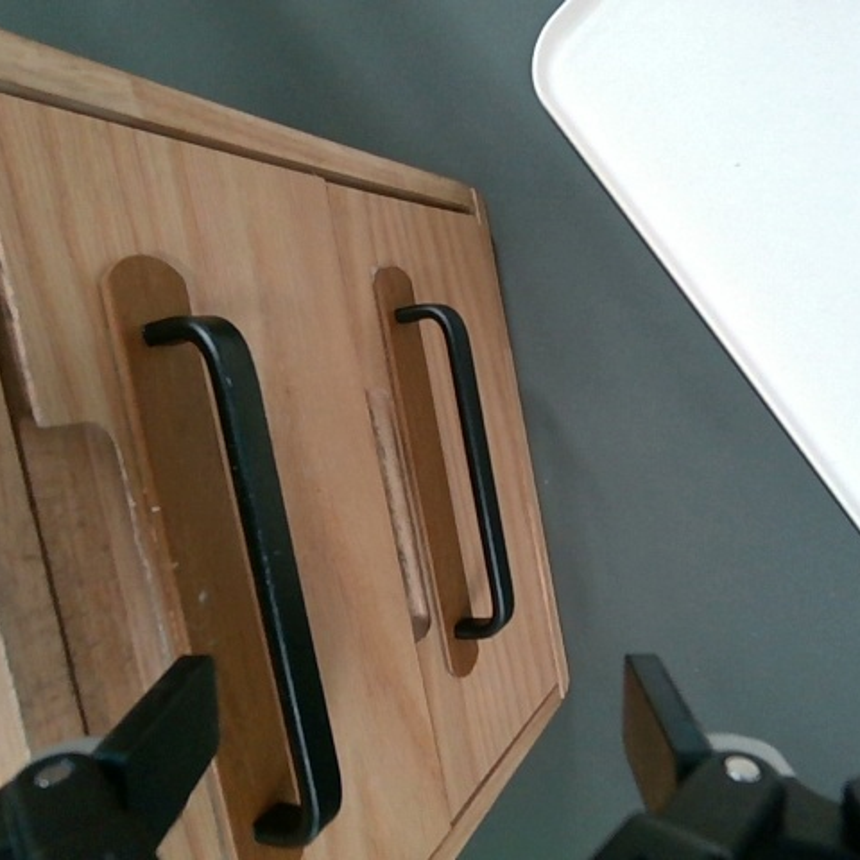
**How far in front of the end effector tip, along its axis, is the black handle near (287,825), in cm? No need to be exact. Tell me briefly.**
Estimated 5 centimetres.

**The black handle near (287,825) is on the left or the right of the end effector? Answer in a sentence.**
I'm going with left.

**Estimate the vertical offset, in the tool frame, from the end-effector axis to the black handle near (287,825). (Unit: cm) No need to be exact. Tell me briefly.**
Target offset 8 centimetres down.

